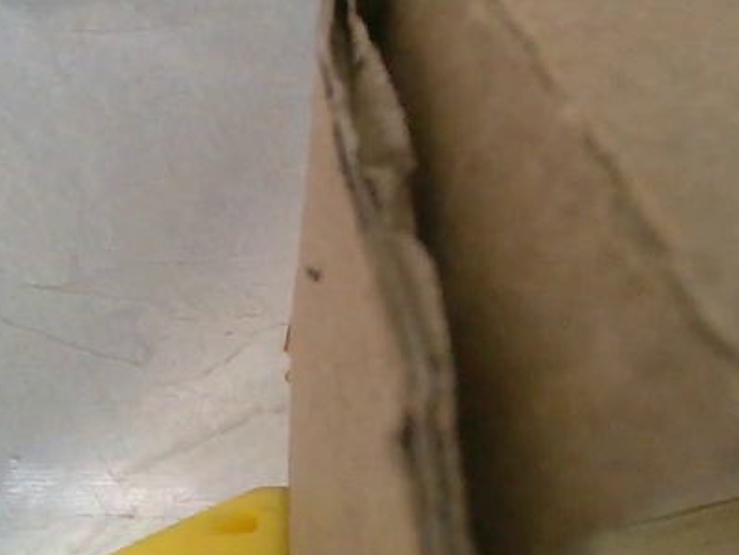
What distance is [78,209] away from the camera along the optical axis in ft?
0.881

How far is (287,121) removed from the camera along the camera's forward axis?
0.286 meters

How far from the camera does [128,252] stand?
278mm

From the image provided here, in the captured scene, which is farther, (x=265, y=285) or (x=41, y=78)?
(x=265, y=285)

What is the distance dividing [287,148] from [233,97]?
2.9cm

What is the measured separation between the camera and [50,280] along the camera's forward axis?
27.1 centimetres

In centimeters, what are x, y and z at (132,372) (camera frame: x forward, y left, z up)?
(28.8, 9.6, -3.9)

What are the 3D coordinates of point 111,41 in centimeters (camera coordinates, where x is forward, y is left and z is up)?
(25.9, 9.6, 8.8)

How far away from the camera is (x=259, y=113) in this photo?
0.924 feet

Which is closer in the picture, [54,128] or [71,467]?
[54,128]

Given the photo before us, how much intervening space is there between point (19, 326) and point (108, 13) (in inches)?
4.87

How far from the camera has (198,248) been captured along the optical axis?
28.6cm

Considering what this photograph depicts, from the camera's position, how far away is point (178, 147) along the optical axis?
0.275m

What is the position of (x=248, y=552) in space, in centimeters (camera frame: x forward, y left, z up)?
(7.4, 1.2, -2.8)

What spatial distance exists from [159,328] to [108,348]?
0.072ft

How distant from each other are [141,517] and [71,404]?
59mm

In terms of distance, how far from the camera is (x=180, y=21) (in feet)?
0.869

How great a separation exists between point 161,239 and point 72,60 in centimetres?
7.5

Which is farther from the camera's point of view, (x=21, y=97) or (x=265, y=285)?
(x=265, y=285)

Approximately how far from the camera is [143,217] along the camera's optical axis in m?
0.277

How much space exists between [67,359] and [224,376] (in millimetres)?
64
